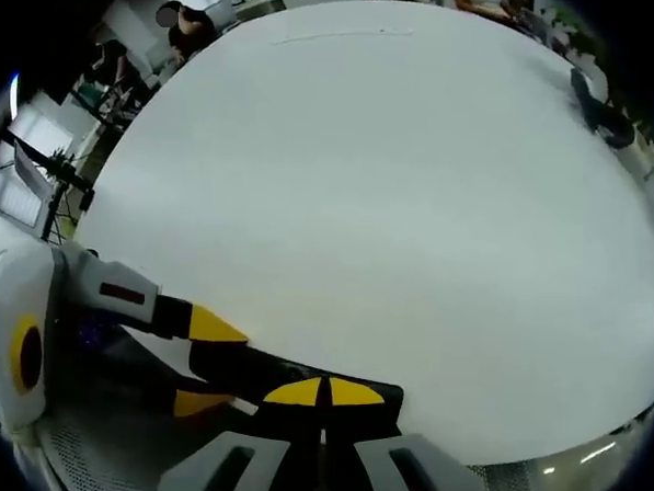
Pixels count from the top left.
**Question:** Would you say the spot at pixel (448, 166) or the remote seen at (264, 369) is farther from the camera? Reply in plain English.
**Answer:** Between the remote seen at (264, 369) and the spot at pixel (448, 166), the one that lies farther from the camera is the spot at pixel (448, 166).

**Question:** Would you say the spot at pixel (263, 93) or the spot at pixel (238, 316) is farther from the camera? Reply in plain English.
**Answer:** Between the spot at pixel (238, 316) and the spot at pixel (263, 93), the one that lies farther from the camera is the spot at pixel (263, 93).

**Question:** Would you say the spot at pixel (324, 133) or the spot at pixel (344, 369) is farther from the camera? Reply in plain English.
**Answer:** Between the spot at pixel (344, 369) and the spot at pixel (324, 133), the one that lies farther from the camera is the spot at pixel (324, 133).

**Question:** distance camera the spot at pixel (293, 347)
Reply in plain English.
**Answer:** The estimated depth of the spot at pixel (293, 347) from the camera is 14.0 centimetres.

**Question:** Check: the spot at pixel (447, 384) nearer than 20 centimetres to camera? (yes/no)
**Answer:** Yes

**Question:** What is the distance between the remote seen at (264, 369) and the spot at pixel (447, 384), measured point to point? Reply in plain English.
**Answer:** A string stretched from the remote seen at (264, 369) to the spot at pixel (447, 384) would measure 11.8 centimetres.

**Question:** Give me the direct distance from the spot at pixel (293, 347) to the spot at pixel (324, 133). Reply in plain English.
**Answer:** The straight-line distance between the spot at pixel (293, 347) and the spot at pixel (324, 133) is 18.5 centimetres.

